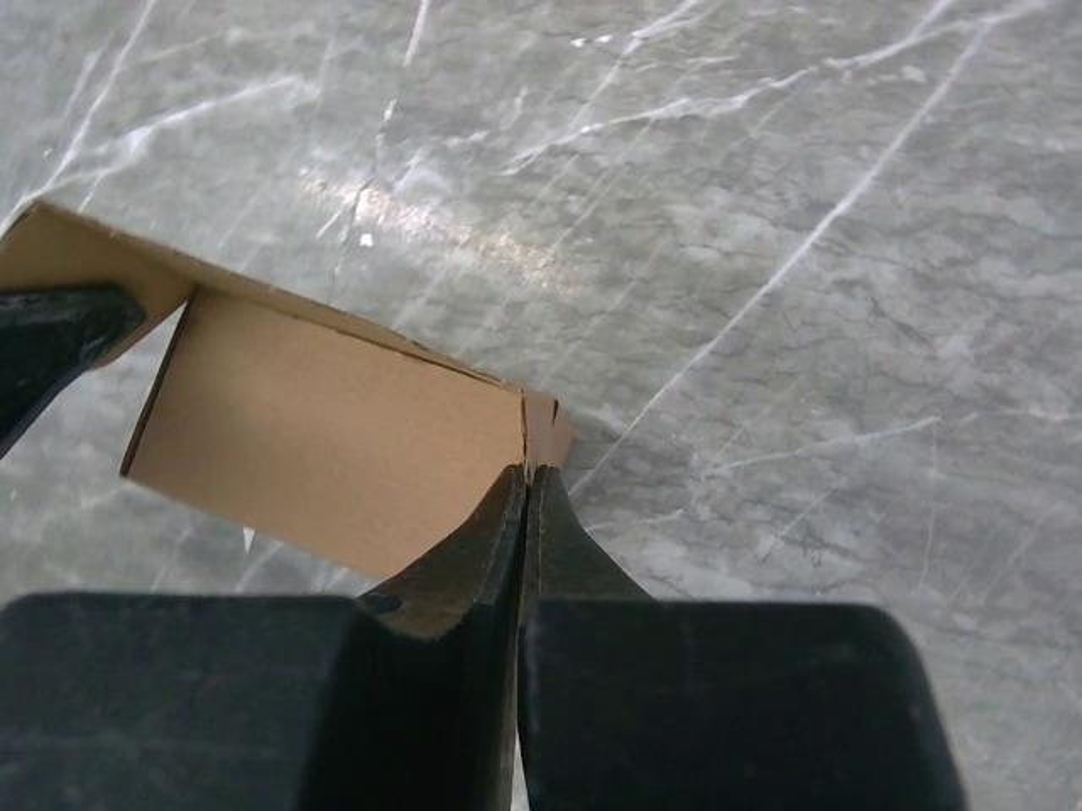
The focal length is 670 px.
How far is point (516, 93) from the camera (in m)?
0.277
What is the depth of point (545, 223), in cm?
27.7
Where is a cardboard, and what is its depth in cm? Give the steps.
Pixel: (301, 423)
Opposite edges: (218, 514), (302, 300)
Span in pixels = √((302 - 218)² + (514 - 300)²) = 230 px
Physical span ≈ 6.4 cm
Depth = focal length × physical span / span in pixels = 670 × 6.4 / 230 = 18.6 cm
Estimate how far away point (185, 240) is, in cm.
30.1
